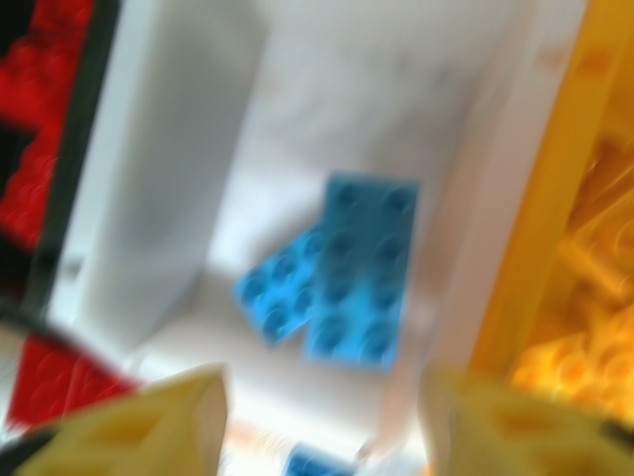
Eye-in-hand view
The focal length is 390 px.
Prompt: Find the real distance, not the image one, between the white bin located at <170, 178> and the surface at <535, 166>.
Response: 11.6 cm

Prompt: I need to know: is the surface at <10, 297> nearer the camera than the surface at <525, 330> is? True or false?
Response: false

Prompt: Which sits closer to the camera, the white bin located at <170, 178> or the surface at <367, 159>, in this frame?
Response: the white bin located at <170, 178>

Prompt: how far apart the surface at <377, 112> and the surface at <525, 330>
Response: 11.5 cm

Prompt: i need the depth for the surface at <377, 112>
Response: 17.4 cm

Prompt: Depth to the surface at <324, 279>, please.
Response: 13.8 cm

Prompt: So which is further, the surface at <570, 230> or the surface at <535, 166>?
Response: the surface at <570, 230>

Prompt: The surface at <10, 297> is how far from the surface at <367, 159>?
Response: 16.5 cm

